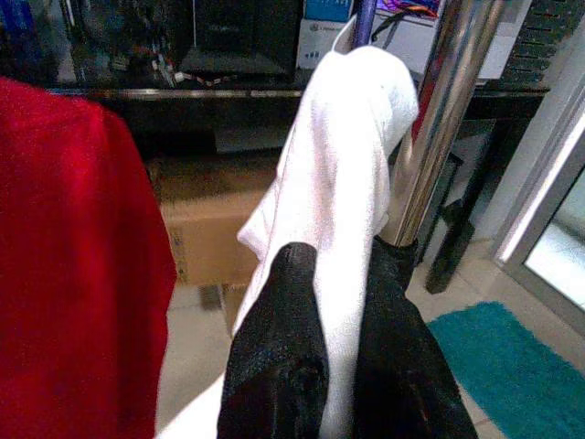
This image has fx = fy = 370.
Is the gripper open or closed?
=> Mostly closed, around white cloth
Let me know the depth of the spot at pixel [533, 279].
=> Roughly 120.8 cm.
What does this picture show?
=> Black gripper fingers hold a white cloth near a metal pole, with red fabric on the left, a dark shelf and boxes behind, and a teal mat on the tiled floor.
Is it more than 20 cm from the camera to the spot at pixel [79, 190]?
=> Yes.
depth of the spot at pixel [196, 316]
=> Roughly 101.6 cm.
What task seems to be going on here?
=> The gripper seems to be handling a white cloth or garment, perhaps hanging it up or taking it down.
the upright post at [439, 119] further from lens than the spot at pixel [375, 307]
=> Yes.
